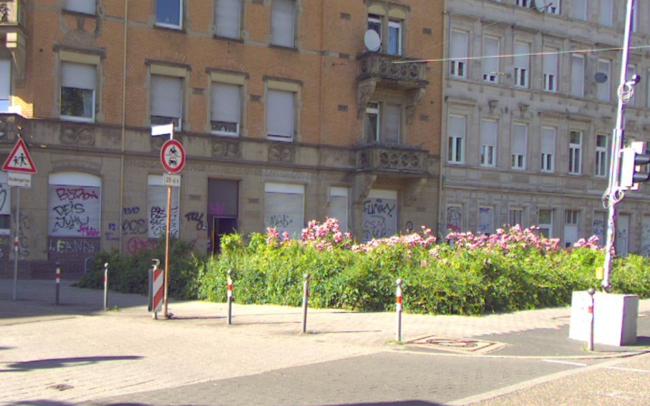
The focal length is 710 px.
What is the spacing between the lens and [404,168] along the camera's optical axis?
28195 mm

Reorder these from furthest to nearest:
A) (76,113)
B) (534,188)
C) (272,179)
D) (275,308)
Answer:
(534,188) → (272,179) → (76,113) → (275,308)

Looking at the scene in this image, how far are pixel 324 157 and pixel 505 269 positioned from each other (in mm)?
11464

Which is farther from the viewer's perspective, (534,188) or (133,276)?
(534,188)

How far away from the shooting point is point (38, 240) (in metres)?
21.0

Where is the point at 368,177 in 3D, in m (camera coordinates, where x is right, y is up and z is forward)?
(1.54, 0.91, 27.76)

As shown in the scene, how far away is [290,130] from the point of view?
26.9m

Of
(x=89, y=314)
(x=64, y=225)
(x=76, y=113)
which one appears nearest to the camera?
(x=89, y=314)

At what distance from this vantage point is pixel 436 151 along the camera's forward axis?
30596 millimetres

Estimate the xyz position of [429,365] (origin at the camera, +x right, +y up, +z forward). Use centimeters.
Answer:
(123, -191, 897)

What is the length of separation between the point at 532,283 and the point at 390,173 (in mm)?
11384

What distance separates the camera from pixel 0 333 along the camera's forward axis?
993 centimetres

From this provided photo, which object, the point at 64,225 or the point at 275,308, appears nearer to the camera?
the point at 275,308

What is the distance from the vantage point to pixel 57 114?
2153cm

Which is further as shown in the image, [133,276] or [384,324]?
[133,276]

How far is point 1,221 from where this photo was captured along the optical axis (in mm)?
21078

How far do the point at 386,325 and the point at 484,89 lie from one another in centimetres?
2185

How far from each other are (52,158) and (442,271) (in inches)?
499

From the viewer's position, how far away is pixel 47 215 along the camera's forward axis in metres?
21.2

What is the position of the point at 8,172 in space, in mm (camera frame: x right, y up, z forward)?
(-6854, 678, 14568)

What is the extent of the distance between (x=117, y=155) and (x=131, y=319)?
1156cm

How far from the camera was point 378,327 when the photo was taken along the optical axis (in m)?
12.2

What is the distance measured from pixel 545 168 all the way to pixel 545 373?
2656cm
